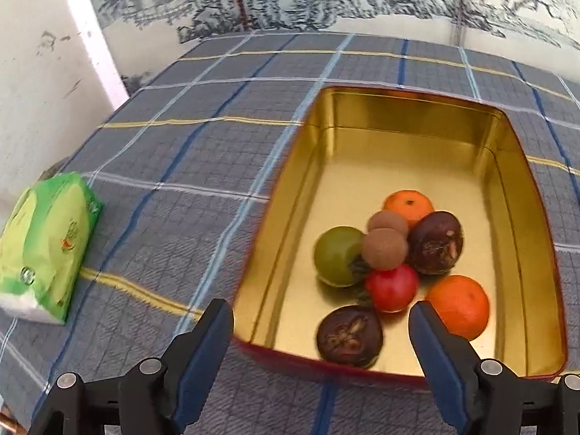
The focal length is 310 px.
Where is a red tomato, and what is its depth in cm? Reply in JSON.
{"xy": [390, 287], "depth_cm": 16.8}
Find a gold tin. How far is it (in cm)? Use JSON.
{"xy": [495, 133], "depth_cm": 25.2}
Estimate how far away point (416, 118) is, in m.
0.275
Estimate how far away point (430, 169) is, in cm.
26.1
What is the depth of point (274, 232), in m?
0.195
